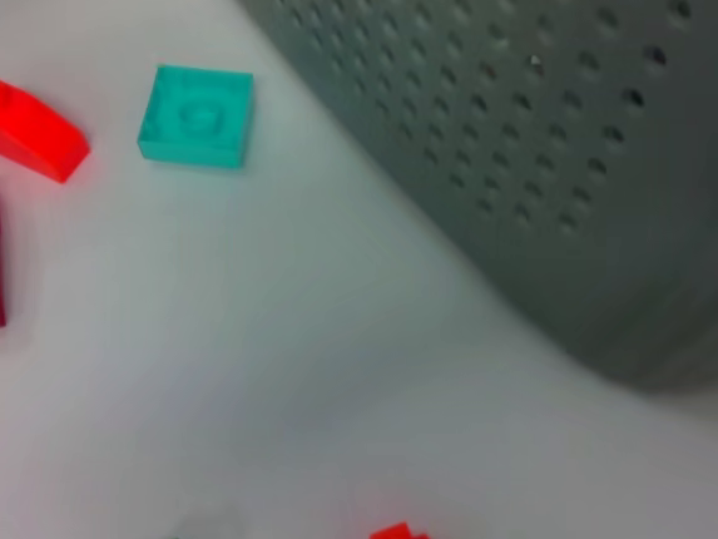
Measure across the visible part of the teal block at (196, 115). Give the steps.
Physical size ≈ 3.2 cm
Endpoints: (192, 164), (201, 69)
Size in the image = √((201 - 192)² + (164 - 69)²) = 95 px
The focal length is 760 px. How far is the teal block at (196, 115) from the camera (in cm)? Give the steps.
Distance = focal length × physical size / size in the image = 760 × 3.2 / 95 = 25.6 cm
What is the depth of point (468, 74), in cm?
15.9
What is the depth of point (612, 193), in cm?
14.1
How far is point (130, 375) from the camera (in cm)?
21.1
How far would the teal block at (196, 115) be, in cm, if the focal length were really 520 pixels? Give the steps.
Distance = focal length × physical size / size in the image = 520 × 3.2 / 95 = 17.5 cm
